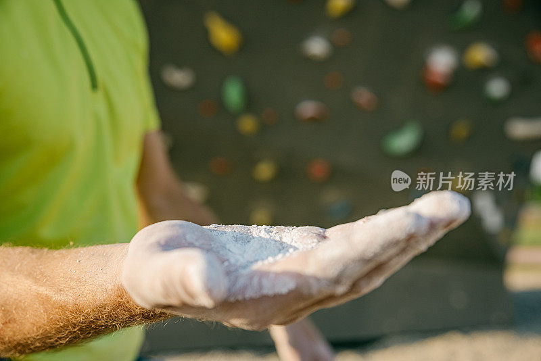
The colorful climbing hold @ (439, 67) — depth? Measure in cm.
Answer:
Approximately 203.4 cm.
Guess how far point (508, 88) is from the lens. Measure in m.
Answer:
Approximately 2.081 m.
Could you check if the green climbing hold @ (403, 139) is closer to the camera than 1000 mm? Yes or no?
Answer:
No
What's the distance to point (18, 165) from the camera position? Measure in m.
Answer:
Approximately 1.063 m.
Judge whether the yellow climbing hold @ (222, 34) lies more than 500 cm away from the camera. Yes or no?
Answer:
No
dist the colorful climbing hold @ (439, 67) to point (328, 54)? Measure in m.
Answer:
Looks like 0.308 m.
